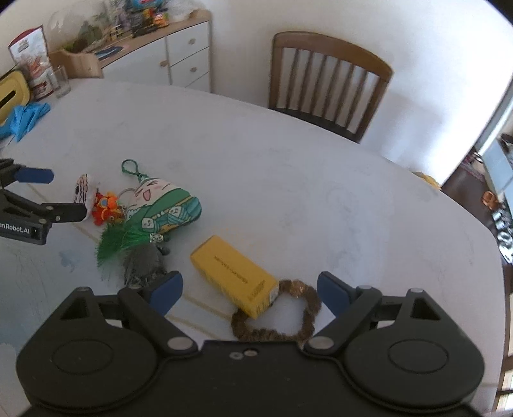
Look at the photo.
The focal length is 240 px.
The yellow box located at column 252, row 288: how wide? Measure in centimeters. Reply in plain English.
The yellow box located at column 252, row 288 is approximately 3.3 centimeters in width.
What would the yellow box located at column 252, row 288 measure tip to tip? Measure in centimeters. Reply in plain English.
In the real world, the longest dimension of the yellow box located at column 252, row 288 is about 7.4 centimeters.
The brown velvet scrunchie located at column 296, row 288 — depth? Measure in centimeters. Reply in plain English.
From the lens, the brown velvet scrunchie located at column 296, row 288 is about 20.1 centimeters away.
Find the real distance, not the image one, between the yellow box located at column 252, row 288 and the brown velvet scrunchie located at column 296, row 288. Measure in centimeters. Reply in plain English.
Taking depth into account, the yellow box located at column 252, row 288 and the brown velvet scrunchie located at column 296, row 288 are 5.0 centimeters apart.
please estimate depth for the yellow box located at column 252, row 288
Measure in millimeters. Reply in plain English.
In this image, the depth of the yellow box located at column 252, row 288 is roughly 172 millimeters.
